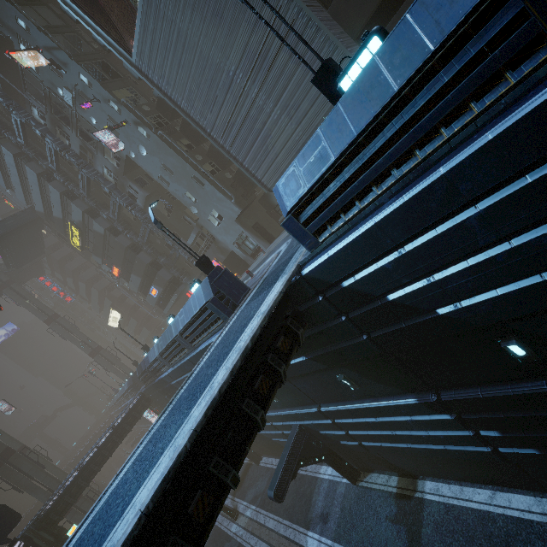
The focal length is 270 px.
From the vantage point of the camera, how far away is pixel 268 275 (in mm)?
11680

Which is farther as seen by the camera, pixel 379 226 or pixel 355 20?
pixel 355 20

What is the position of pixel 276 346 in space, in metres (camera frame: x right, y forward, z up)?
(0.09, 7.82, -2.09)

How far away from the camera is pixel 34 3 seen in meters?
22.5

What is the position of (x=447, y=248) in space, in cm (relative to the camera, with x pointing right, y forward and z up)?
(350, 550, 51)

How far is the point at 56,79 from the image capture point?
24031 millimetres

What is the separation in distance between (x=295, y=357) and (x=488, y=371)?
621 cm

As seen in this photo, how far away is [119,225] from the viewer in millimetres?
31156

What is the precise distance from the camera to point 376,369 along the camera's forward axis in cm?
945

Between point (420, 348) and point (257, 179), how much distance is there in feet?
51.6

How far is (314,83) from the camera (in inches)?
280

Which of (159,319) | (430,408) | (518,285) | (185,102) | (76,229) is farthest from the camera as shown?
(159,319)

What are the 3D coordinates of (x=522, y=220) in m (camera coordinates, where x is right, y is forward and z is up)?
(4.22, 4.64, 0.91)

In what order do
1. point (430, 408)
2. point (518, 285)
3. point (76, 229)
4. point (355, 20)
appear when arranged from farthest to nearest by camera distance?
point (76, 229) > point (355, 20) > point (430, 408) > point (518, 285)

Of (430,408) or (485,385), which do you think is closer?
(485,385)

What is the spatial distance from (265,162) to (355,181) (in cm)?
1377

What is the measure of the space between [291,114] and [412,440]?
17.3 m

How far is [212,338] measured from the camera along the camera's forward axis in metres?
13.7

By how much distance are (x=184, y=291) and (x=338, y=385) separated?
93.6 feet

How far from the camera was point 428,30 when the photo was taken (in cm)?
423

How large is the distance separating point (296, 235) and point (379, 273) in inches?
93.9

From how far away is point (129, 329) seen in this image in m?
57.7

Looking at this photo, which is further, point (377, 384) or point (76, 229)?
point (76, 229)
